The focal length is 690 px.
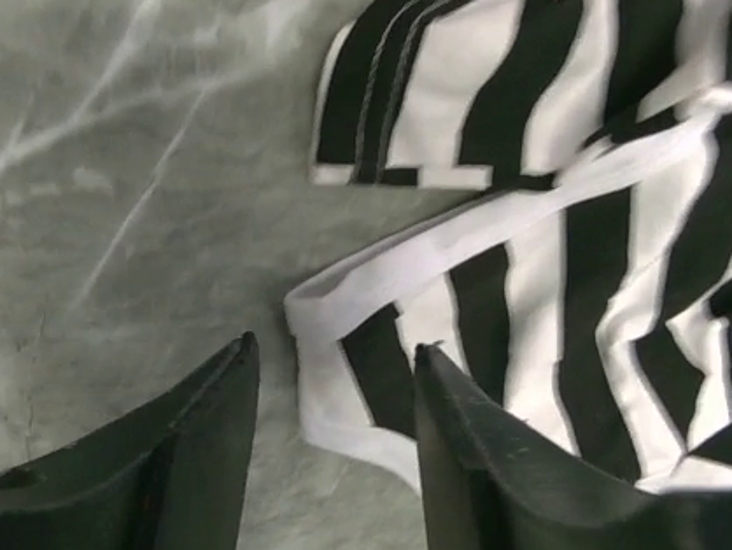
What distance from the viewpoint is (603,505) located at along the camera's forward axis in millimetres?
68

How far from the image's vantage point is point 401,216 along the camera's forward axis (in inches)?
7.70

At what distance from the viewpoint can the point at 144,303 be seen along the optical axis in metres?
0.166

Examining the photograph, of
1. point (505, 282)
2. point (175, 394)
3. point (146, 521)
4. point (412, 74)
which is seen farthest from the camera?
point (505, 282)

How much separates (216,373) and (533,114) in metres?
0.103

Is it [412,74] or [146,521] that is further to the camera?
[412,74]

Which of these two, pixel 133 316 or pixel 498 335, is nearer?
pixel 133 316

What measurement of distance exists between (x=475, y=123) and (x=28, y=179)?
0.104 m

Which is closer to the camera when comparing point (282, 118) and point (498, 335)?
point (282, 118)

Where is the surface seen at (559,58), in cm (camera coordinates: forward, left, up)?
(16.2, -4.6, 5.1)

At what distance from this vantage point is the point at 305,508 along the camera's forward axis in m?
0.218

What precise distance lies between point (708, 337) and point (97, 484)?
0.714 feet

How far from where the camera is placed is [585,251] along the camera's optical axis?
0.201m

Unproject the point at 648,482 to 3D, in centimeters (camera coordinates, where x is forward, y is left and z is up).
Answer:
(23.5, -9.7, -7.1)

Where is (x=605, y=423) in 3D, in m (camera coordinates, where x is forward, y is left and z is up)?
(0.228, -0.080, -0.049)

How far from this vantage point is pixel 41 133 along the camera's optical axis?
0.141 meters

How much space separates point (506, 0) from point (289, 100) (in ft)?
0.181

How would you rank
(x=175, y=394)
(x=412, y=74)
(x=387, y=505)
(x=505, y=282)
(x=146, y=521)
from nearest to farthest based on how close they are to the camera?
(x=146, y=521) < (x=175, y=394) < (x=412, y=74) < (x=505, y=282) < (x=387, y=505)

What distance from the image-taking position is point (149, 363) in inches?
6.79

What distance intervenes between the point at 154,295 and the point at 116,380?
2.4 cm

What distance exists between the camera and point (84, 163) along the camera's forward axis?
0.148 meters

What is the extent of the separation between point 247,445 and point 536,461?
66 mm

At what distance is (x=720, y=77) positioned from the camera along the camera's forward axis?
14.4 cm
